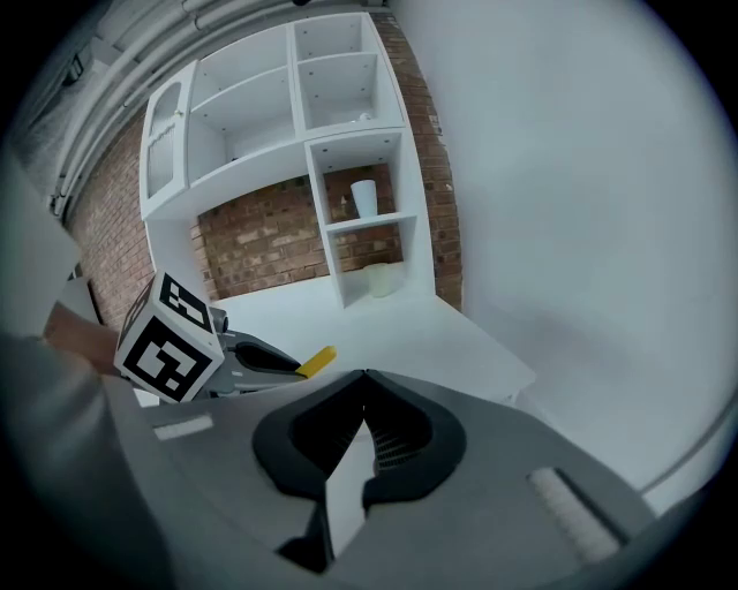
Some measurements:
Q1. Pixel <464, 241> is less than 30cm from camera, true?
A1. No

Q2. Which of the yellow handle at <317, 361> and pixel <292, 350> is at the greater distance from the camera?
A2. I'd go with pixel <292, 350>.

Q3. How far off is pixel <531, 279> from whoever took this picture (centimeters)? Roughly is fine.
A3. It's about 44cm away.

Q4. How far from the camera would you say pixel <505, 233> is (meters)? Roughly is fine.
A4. 0.51m from the camera.

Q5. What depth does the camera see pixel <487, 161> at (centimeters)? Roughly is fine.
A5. I'd estimate 47cm.

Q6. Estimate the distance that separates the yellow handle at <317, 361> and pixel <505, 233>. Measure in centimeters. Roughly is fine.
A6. Just about 69cm.

